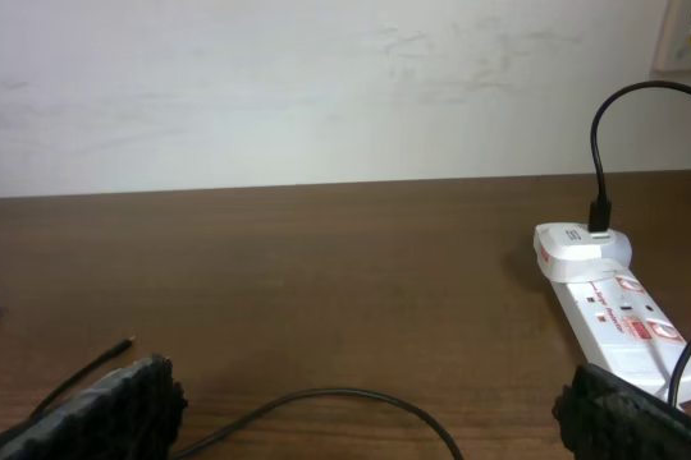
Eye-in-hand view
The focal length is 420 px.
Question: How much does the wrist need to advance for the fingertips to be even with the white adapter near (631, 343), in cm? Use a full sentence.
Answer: In the gripper's forward direction, the gap from the tips to the white adapter near (631, 343) measures 15.9cm.

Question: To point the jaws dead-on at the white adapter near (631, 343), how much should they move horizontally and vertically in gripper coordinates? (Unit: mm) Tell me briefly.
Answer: You'd move 180mm to the right and 122mm down.

